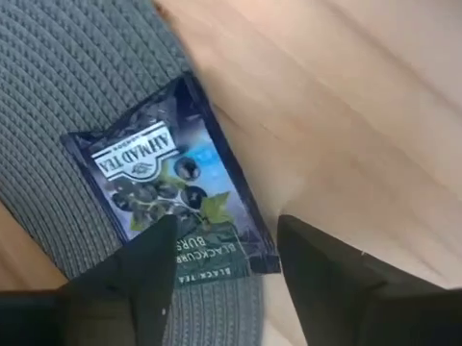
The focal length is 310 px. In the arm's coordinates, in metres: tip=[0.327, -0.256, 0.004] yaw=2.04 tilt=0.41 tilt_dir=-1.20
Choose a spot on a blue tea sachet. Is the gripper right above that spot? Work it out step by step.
Blue tea sachet: at (167, 183)
Where the gripper would land: (231, 227)
Gap right in the image ≈ -0.022 m
Gap up in the image ≈ 0.016 m
Image right, in the arm's axes = (cos(yaw), sin(yaw)) = (cos(2.04), sin(2.04)) = (-0.452, 0.892)
Image up, in the arm's axes = (-sin(yaw), cos(yaw)) = (-0.892, -0.452)
Move = gap right × image right + gap up × image up = -0.022 × (-0.452, 0.892) + 0.016 × (-0.892, -0.452) = (-0.004, -0.027) m
Target = tip + move = (0.327, -0.256) + (-0.004, -0.027) = (0.323, -0.283) m
Distance to move = √((-0.004)² + (-0.027)²) = 0.027 m
Lined up (within 0.02 m)? 0.027 ≥ 0.02, so no
